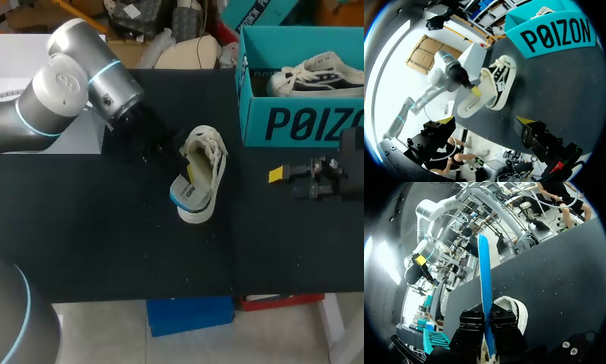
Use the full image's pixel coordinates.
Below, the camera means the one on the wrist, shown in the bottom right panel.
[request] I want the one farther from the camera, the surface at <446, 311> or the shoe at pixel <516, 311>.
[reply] The surface at <446, 311>.
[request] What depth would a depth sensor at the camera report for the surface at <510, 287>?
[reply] Approximately 211 millimetres.
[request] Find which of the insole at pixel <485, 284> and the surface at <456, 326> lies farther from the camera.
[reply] The surface at <456, 326>.
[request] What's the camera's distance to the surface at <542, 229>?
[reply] Approximately 650 millimetres.
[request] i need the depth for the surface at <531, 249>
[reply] Approximately 207 millimetres.
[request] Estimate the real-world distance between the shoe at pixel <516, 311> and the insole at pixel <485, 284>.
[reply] Approximately 82 millimetres.
